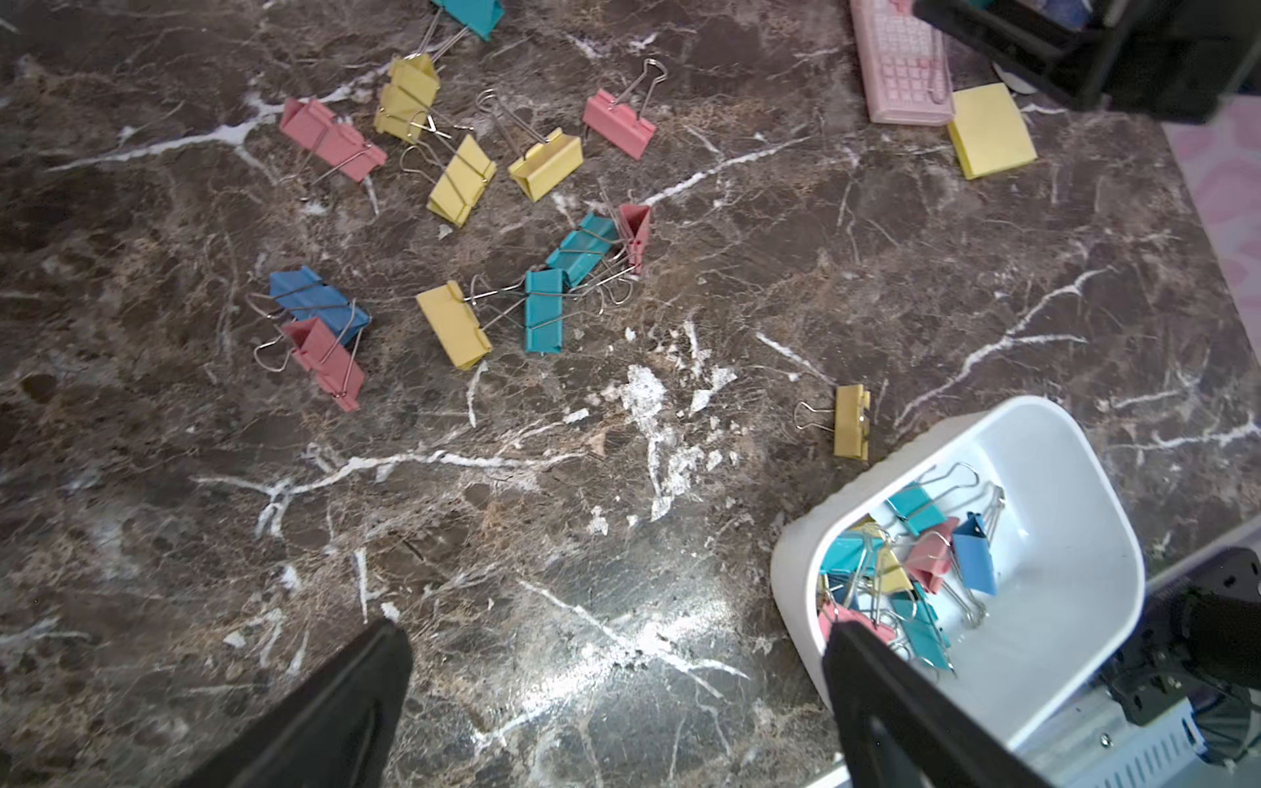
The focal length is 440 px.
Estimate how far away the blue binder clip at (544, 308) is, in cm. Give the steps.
Real size ≈ 5.3 cm
Opposite edges: (544, 270), (544, 352)
Apparent size = 352 - 270 = 82 px
Distance from the camera = focal length · real size / apparent size = 440 · 5.3 / 82 = 28.4 cm
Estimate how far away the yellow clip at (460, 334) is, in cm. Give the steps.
Real size ≈ 5.2 cm
Opposite edges: (435, 288), (476, 363)
Apparent size = √((476 - 435)² + (363 - 288)²) = 85 px
Distance from the camera = focal length · real size / apparent size = 440 · 5.2 / 85 = 26.9 cm
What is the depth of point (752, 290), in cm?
34.6
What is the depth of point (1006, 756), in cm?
6.3
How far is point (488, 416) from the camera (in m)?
0.296
